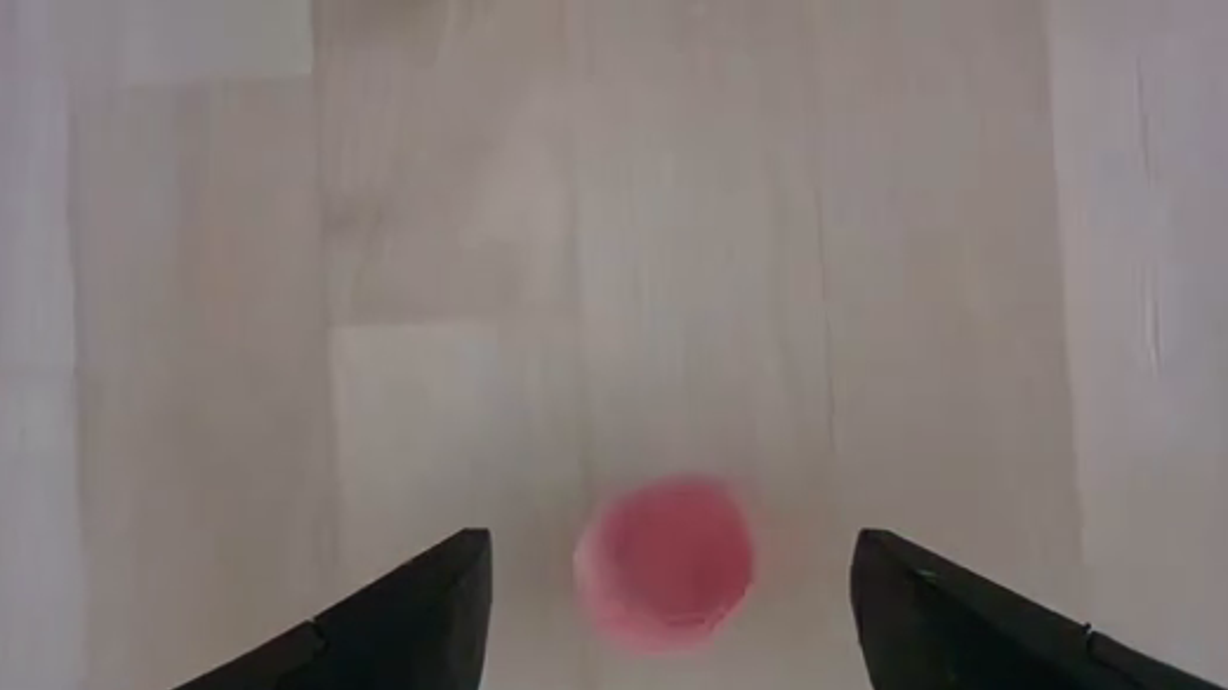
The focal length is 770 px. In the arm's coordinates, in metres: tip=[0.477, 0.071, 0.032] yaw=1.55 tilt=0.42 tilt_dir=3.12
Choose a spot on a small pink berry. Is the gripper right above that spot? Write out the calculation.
Small pink berry: at (665, 559)
Spot straight below the gripper: (663, 544)
Gap right in the image ≈ 0.000 m
Gap up in the image ≈ -0.003 m
Image right, in the arm's axes = (cos(yaw), sin(yaw)) = (cos(1.55), sin(1.55)) = (0.021, 1.000)
Image up, in the arm's axes = (-sin(yaw), cos(yaw)) = (-1.000, 0.021)
Move = gap right × image right + gap up × image up = 0.000 × (0.021, 1.000) + (-0.003) × (-1.000, 0.021) = (0.003, 0.000) m
New position = tip + move = (0.477, 0.071) + (0.003, 0.000) = (0.480, 0.071) m
Distance to move = √(0.003² + 0.000²) = 0.003 m
Lined up (within 0.02 m)? 0.003 < 0.02, so yes
